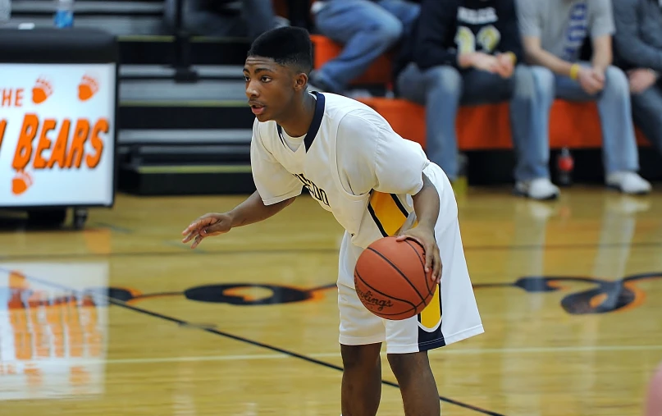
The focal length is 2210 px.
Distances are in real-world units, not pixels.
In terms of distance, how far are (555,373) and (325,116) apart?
6.97ft

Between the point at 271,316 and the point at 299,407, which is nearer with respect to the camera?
the point at 299,407

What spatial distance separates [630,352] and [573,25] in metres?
9.39

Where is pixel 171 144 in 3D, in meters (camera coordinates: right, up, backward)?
(-1.23, 0.49, -17.09)

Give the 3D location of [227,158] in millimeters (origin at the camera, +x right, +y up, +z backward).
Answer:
(-791, 376, -16906)

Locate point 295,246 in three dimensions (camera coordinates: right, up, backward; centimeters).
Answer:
(-20, -21, -1227)

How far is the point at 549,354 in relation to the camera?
801 centimetres

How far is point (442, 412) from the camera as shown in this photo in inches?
261

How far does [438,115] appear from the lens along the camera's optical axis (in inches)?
626

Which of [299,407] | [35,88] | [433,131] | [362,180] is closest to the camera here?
[362,180]

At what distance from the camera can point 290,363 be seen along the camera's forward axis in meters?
7.66

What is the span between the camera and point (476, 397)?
22.7 feet

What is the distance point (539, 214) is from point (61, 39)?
3815mm

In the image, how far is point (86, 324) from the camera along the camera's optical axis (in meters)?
8.74

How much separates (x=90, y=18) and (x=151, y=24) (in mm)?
534

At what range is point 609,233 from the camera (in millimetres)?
13344

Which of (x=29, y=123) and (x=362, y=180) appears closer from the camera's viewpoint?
(x=362, y=180)

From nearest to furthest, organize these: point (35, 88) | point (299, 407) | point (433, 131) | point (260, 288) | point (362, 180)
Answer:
1. point (362, 180)
2. point (299, 407)
3. point (260, 288)
4. point (35, 88)
5. point (433, 131)

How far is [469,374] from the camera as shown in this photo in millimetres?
7437

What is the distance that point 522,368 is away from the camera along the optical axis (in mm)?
7625

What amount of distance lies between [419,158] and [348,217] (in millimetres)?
299

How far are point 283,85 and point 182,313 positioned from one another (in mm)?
3772
